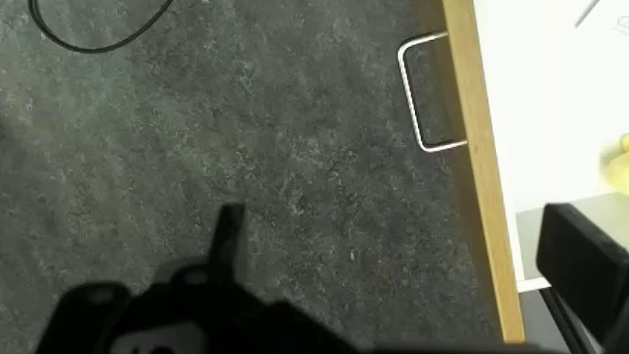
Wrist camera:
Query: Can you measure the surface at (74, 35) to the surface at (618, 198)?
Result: 1.2 m
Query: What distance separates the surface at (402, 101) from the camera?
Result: 1.3 m
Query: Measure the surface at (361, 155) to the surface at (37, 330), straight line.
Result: 1.4 m
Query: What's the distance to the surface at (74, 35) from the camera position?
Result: 1.3 m
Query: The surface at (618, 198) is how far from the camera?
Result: 0.5 m
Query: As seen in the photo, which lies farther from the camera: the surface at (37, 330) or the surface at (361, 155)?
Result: the surface at (37, 330)
